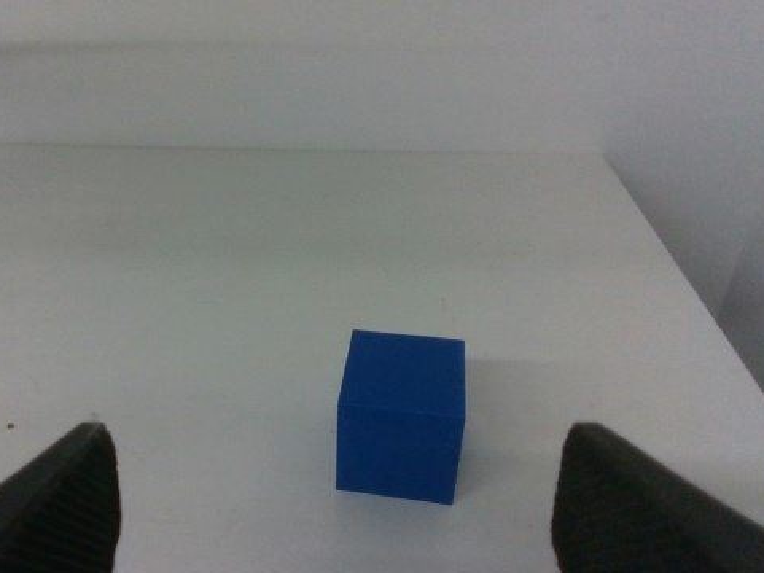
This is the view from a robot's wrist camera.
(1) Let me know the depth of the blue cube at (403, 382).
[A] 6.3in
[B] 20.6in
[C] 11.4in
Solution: [C]
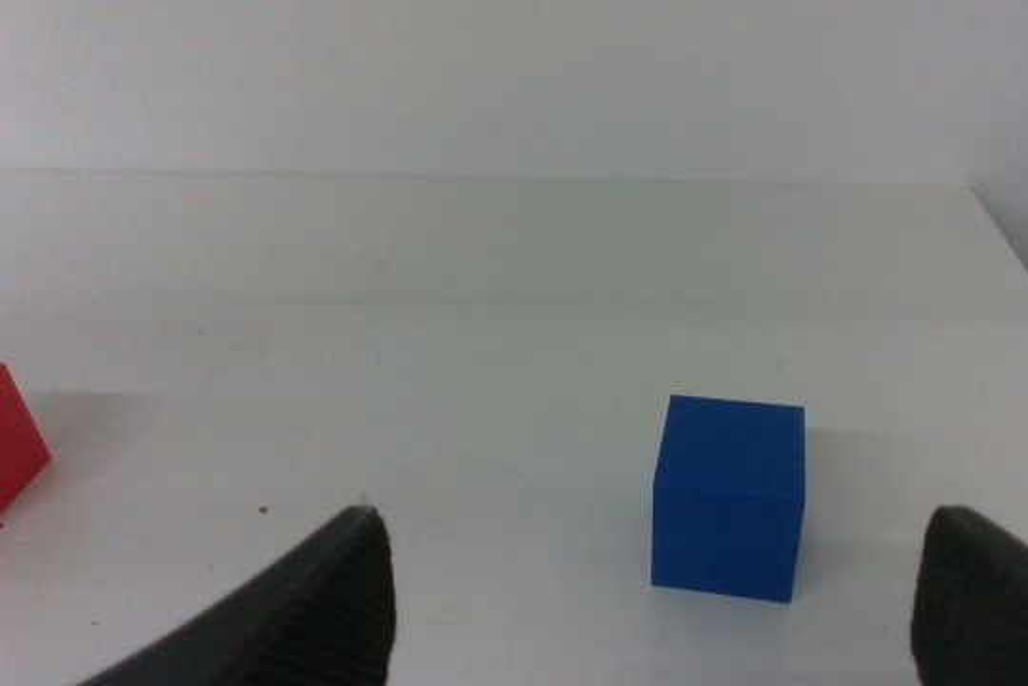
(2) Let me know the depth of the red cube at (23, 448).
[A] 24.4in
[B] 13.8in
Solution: [B]
